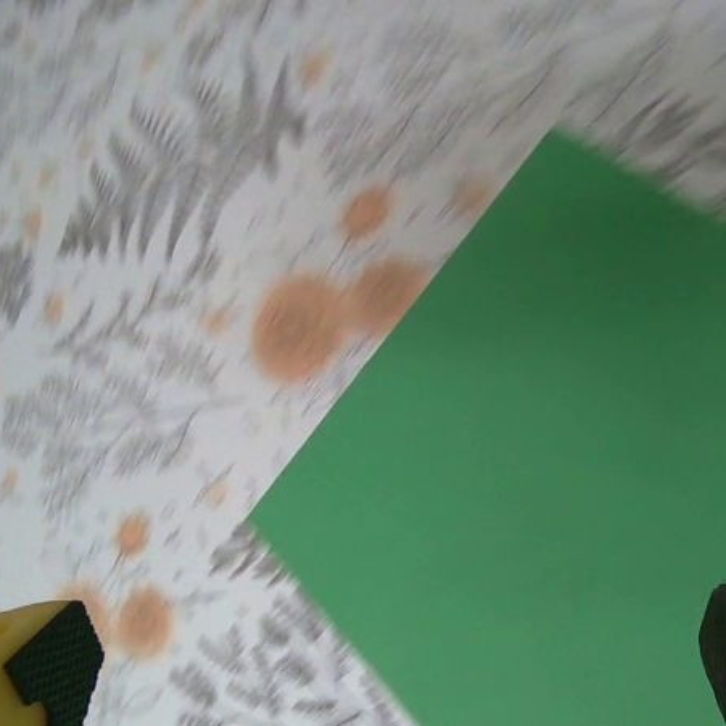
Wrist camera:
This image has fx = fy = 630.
fingers to the green sheet located at (622, 414) forward along the gripper's axis (millimetres):
113
the green sheet located at (622, 414) left-right relation to gripper:
right
